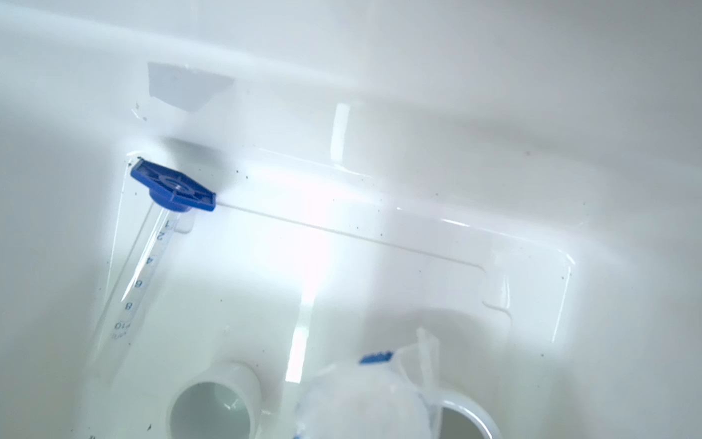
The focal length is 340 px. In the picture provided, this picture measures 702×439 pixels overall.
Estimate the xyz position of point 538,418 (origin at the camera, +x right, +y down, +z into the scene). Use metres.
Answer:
(0.112, 0.111, 0.193)

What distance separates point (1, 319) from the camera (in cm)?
14.9

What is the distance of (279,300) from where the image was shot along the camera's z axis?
0.645 feet

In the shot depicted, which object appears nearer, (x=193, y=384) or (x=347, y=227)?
(x=193, y=384)

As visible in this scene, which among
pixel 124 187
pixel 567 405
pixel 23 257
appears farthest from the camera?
pixel 124 187

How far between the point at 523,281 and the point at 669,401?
0.255 ft

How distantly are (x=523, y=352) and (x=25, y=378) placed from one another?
26.5 cm

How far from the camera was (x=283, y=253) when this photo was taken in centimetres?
19.6

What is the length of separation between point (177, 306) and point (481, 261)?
18.0 cm

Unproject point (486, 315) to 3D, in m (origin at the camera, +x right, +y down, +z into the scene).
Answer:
(0.079, 0.053, 0.193)

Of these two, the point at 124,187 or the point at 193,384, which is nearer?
the point at 193,384

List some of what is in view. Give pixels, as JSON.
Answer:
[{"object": "clear graduated tube", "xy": [140, 281]}, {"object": "white blue-labelled bottle", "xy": [361, 426]}]

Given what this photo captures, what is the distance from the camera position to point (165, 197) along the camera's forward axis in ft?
0.541

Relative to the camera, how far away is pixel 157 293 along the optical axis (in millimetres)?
199

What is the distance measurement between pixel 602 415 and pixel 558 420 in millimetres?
33

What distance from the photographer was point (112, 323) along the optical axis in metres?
0.190

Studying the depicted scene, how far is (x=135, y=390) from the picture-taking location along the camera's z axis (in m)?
0.201

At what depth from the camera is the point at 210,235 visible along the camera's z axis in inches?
7.75
